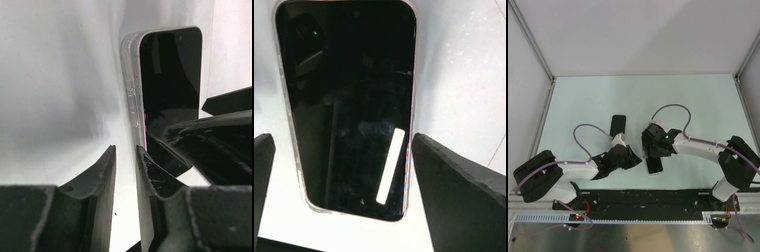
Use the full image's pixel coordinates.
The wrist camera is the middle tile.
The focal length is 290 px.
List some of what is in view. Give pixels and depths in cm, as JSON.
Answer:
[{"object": "phone", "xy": [349, 107], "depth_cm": 16.8}]

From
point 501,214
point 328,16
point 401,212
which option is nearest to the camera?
point 501,214

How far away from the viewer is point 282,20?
146mm

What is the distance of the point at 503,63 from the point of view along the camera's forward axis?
6.36 inches

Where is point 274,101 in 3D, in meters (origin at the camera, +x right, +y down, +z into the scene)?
(-0.069, -0.016, 0.179)

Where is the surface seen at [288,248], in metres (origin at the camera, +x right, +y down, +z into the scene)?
(-0.082, 0.109, 0.252)

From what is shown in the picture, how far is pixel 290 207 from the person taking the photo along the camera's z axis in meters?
0.226

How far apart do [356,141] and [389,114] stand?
29mm

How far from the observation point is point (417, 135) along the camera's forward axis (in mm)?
146

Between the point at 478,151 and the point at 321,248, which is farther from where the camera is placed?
the point at 321,248

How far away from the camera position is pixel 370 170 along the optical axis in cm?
19.1

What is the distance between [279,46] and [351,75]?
4.5 centimetres

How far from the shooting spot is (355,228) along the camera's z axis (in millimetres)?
233

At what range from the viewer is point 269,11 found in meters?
0.151

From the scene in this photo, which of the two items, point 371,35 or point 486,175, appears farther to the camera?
point 371,35

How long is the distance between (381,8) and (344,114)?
6.4cm

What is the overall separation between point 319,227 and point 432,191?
14.6cm

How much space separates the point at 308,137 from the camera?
0.180m
